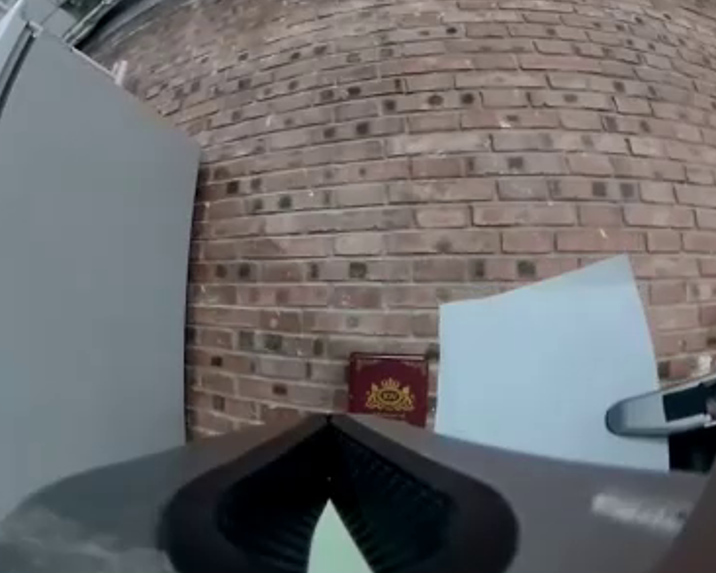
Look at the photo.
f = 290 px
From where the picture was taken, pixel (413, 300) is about 24.8 in away.
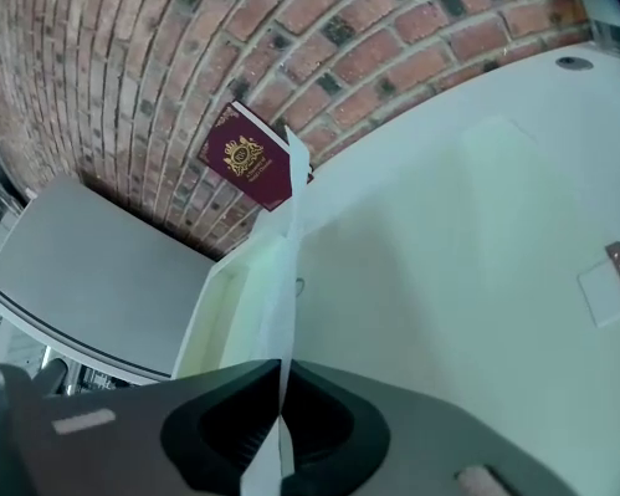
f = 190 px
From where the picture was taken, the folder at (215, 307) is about 13.5 in away.
